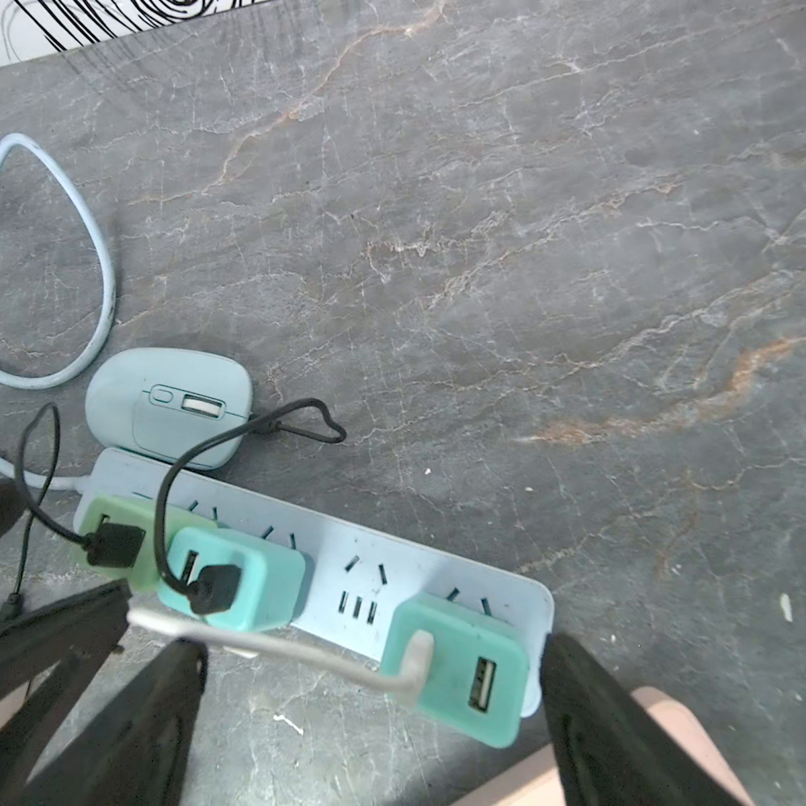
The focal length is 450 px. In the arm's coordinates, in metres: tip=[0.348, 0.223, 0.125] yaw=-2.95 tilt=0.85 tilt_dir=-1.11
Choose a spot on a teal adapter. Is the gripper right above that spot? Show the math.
Teal adapter: at (473, 695)
Spot straight below the gripper: (405, 641)
Offset right in the image ≈ 0.016 m
Offset up in the image ≈ -0.014 m
Image right, in the arm's axes = (cos(yaw), sin(yaw)) = (cos(-2.95), sin(-2.95)) = (-0.982, -0.190)
Image up, in the arm's axes = (-sin(yaw), cos(yaw)) = (0.190, -0.982)
Move = offset right × image right + offset up × image up = 0.016 × (-0.982, -0.190) + (-0.014) × (0.190, -0.982) = (-0.018, 0.011) m
New position = tip + move = (0.348, 0.223) + (-0.018, 0.011) = (0.330, 0.234) m
Distance to move = √((-0.018)² + 0.011²) = 0.021 m
Lined up (within 0.02 m)? 0.021 ≥ 0.02, so no
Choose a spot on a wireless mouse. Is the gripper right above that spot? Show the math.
Wireless mouse: at (164, 395)
Spot straight below the gripper: (405, 641)
Offset right in the image ≈ -0.135 m
Offset up in the image ≈ 0.096 m
Image right, in the arm's axes = (cos(yaw), sin(yaw)) = (cos(-2.95), sin(-2.95)) = (-0.982, -0.190)
Image up, in the arm's axes = (-sin(yaw), cos(yaw)) = (0.190, -0.982)
Move = offset right × image right + offset up × image up = -0.135 × (-0.982, -0.190) + 0.096 × (0.190, -0.982) = (0.151, -0.069) m
New position = tip + move = (0.348, 0.223) + (0.151, -0.069) = (0.499, 0.154) m
Distance to move = √(0.151² + (-0.069)²) = 0.166 m
Lined up (within 0.02 m)? 0.166 ≥ 0.02, so no
